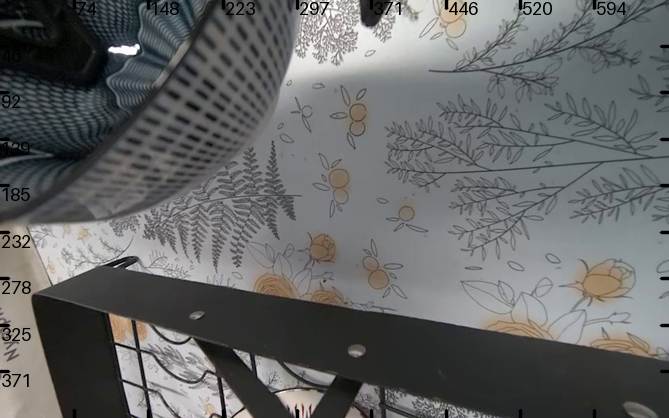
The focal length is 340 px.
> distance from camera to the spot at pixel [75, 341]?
Around 26.2 cm
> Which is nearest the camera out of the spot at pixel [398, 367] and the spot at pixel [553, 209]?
The spot at pixel [398, 367]
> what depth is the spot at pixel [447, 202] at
Around 17.8 cm
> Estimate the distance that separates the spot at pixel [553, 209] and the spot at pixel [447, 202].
Around 4.5 cm
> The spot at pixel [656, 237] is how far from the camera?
Around 14.9 cm
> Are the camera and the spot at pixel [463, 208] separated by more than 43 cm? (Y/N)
N
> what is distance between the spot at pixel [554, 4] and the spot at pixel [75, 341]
Around 37.0 cm
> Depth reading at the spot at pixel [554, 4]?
Around 14.4 cm
